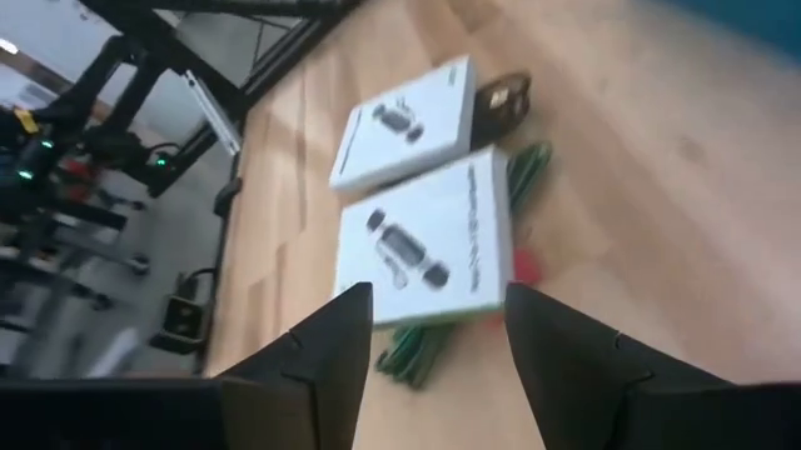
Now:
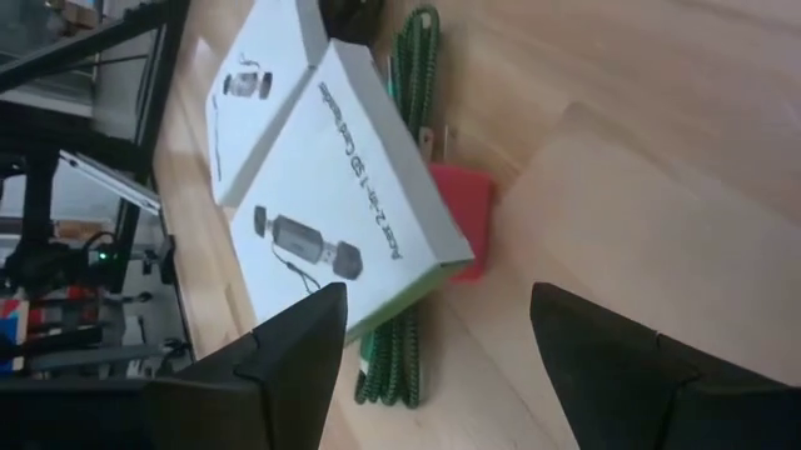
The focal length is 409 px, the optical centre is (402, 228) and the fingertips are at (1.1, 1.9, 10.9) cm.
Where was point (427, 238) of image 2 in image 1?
[500, 287]
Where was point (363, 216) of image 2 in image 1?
[462, 256]
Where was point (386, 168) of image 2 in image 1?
[492, 237]
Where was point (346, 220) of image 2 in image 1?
[450, 251]
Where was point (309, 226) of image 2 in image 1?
[419, 241]
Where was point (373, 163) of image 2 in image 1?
[485, 230]
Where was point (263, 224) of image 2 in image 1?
[377, 223]
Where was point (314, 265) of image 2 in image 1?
[409, 268]
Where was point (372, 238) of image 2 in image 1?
[462, 271]
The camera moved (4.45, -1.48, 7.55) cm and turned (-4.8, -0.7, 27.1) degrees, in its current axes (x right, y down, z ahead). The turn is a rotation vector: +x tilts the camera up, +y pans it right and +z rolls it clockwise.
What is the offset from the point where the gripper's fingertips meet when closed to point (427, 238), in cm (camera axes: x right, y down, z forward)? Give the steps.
Match in image 1: (500, 287)
Lens distortion: small
With the camera's turn undone = (500, 287) rotated by (4.8, 0.7, -27.1) degrees = (513, 202)
Parallax in x = 513 - 427 = 86 px
Pixels from centre = 513 - 402 = 111 px
Depth = (focal length · move right - pixels from centre · move ahead) / parallax = (409 · 4.45 - 111 · 7.55) / 86 = (1820.05 - 838.05) / 86 = 982 / 86 = 11.4 cm
Right of the camera = (x - centre x) · depth / focal length = (427 - 402) · 11.4 / 409 = 0.7 cm
Down from the camera = (y - centre y) · depth / focal length = (238 - 228) · 11.4 / 409 = 0.3 cm
Offset = (right, down, depth) - fingertips = (0.7, 0.3, 11.4) - (1.1, 1.9, 10.9) = (-0.4, -1.6, 0.5) cm
Between the fingers? maybe
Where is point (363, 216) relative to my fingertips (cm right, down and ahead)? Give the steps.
Match in image 1: (462, 256)
Lens distortion: small
With the camera's turn undone = (462, 256) rotated by (4.8, 0.7, -27.1) degrees = (465, 191)
Parallax in x = 465 - 363 = 102 px
Pixels from centre = 465 - 402 = 63 px
Depth = (focal length · move right - pixels from centre · move ahead) / parallax = (409 · 4.45 - 63 · 7.55) / 102 = (1820.05 - 475.65) / 102 = 1344.4 / 102 = 13.2 cm
Right of the camera = (x - centre x) · depth / focal length = (363 - 402) · 13.2 / 409 = -1.3 cm
Down from the camera = (y - centre y) · depth / focal length = (216 - 228) · 13.2 / 409 = -0.4 cm
Offset = (right, down, depth) - fingertips = (-1.3, -0.4, 13.2) - (1.1, 1.9, 10.9) = (-2.4, -2.3, 2.3) cm
Between the fingers? no
